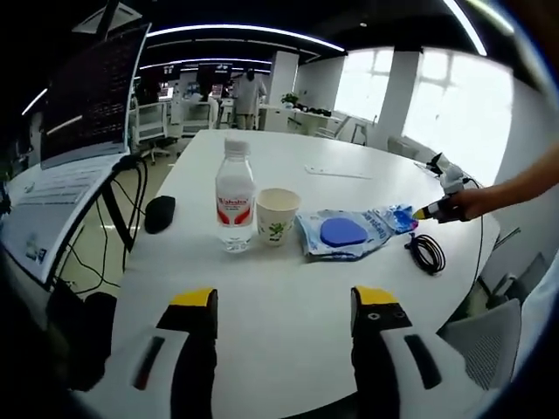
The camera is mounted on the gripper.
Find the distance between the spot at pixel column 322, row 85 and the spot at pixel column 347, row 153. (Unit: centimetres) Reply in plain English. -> ~493cm
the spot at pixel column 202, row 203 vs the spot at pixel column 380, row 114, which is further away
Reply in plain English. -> Farther: the spot at pixel column 380, row 114
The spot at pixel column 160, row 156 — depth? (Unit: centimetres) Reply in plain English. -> I'd say 243cm.
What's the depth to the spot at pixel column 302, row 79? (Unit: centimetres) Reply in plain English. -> About 548cm from the camera.
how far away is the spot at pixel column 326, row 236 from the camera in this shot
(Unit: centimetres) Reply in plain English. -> Approximately 34cm.
